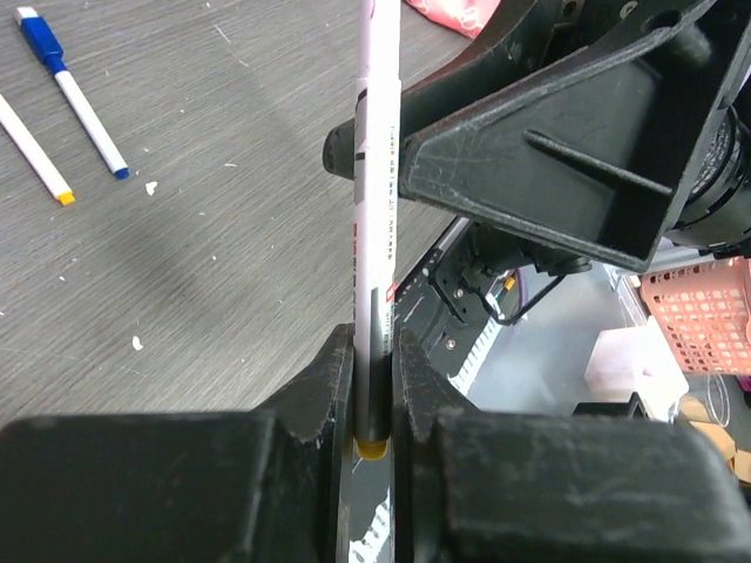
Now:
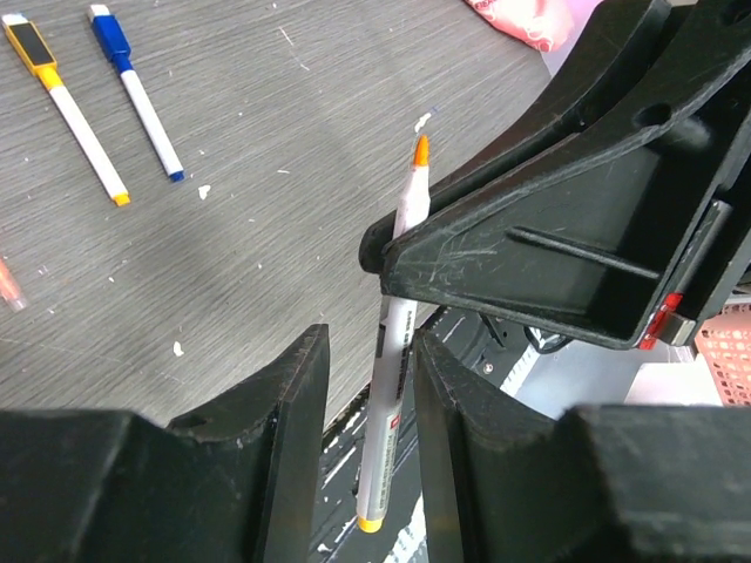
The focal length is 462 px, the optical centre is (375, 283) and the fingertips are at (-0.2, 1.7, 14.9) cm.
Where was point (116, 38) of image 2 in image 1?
[47, 39]
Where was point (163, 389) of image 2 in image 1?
[125, 384]
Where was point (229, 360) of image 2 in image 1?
[190, 351]
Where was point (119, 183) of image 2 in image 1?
[62, 183]
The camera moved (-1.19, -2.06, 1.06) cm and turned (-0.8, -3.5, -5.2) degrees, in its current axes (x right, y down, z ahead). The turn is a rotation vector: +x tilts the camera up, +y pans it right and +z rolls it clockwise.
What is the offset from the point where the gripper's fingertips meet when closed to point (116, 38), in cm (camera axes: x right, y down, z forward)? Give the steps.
Same point in image 1: (47, 39)
Lens distortion: small
Corrected for the turn = (47, 39) rotated by (0.8, 3.5, 5.2) degrees = (108, 14)
Shift in y = 14 - 38 = -24 px
Pixels from centre = 14 - 283 = -269 px
Depth = (focal length * move down - pixels from centre * move ahead) / shift = (462 * (-2.06) - (-269) * 1.06) / (-24) = (-951.72 - (-285.14)) / (-24) = -666.58 / (-24) = 27.8 cm
Right of the camera ≈ -15.8 cm
Down from the camera ≈ -15.0 cm
Offset = (right, down, depth) - fingertips = (-15.8, -15.0, 27.8) - (-0.2, 1.7, 14.9) = (-15.6, -16.7, 12.9) cm
Between the fingers? no
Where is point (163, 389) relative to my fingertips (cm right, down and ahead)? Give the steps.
Same point in image 1: (125, 384)
Lens distortion: small
Corrected for the turn = (125, 384) rotated by (0.8, 3.5, 5.2) degrees = (153, 353)
Shift in y = 353 - 389 = -36 px
Pixels from centre = 353 - 283 = 70 px
Depth = (focal length * move down - pixels from centre * move ahead) / shift = (462 * (-2.06) - 70 * 1.06) / (-36) = (-951.72 - 74.2) / (-36) = -1025.92 / (-36) = 28.5 cm
Right of the camera ≈ -13.3 cm
Down from the camera ≈ 6.7 cm
Offset = (right, down, depth) - fingertips = (-13.3, 6.7, 28.5) - (-0.2, 1.7, 14.9) = (-13.1, 5.0, 13.6) cm
Between the fingers? no
